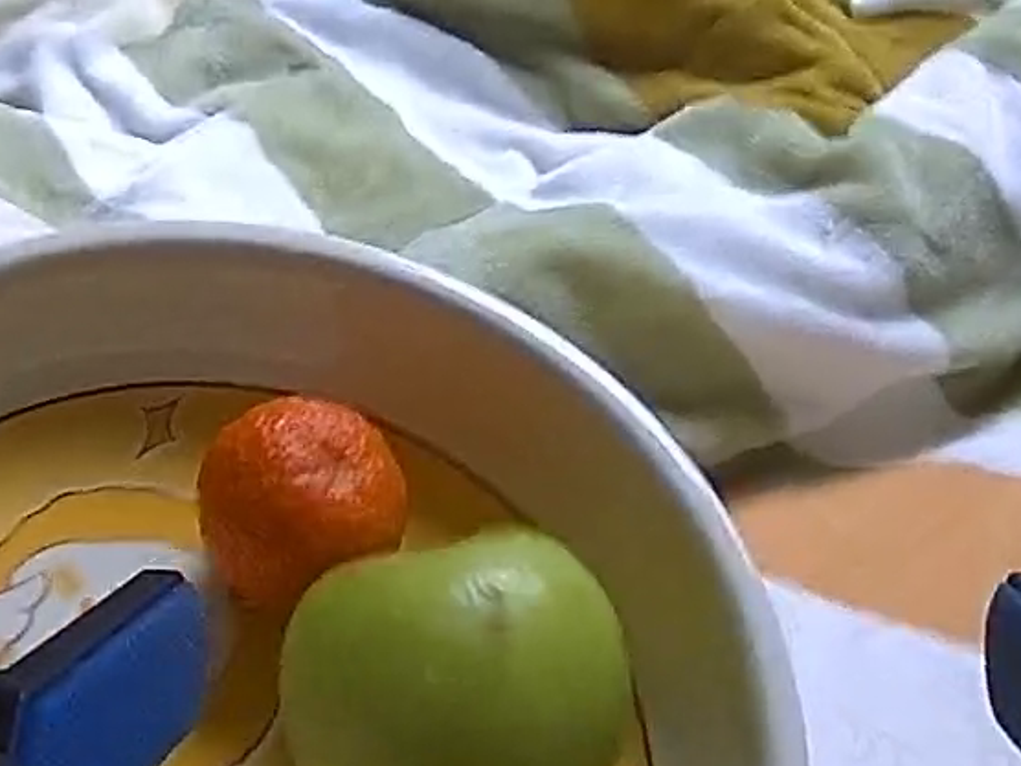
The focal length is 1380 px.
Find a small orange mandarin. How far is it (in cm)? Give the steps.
Pixel: (303, 498)
Edge pixels: (208, 546), (390, 435)
Size in the image = sqrt((390 - 208)^2 + (546 - 435)^2) = 213 px
True size: about 3.5 cm
Depth = focal length * true size / size in the image = 1380 * 3.5 / 213 = 22.7 cm
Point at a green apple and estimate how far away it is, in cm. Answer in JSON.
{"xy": [458, 691], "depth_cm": 17.8}
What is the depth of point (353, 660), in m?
0.182
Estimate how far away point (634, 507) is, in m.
0.222
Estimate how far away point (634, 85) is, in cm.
58.5
